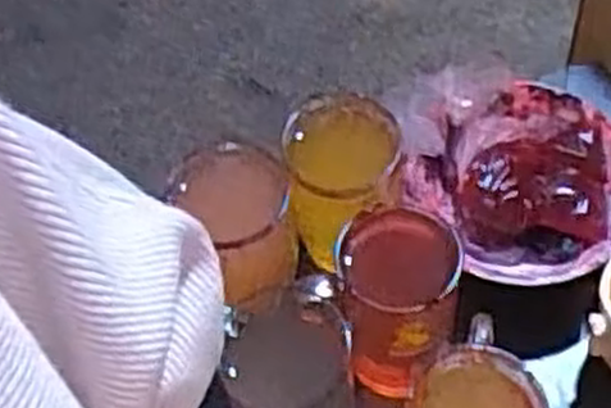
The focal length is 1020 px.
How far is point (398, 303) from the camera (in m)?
0.584
